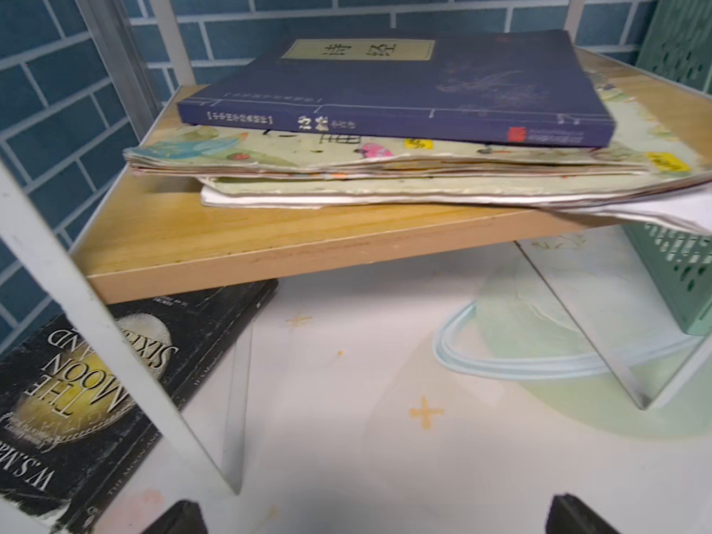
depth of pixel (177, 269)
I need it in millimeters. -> 120
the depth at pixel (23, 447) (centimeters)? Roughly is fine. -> 24
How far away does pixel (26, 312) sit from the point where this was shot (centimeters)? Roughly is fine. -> 35
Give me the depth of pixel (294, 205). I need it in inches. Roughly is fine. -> 5
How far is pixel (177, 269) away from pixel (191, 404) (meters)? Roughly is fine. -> 0.19
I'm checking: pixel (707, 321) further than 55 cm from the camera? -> no
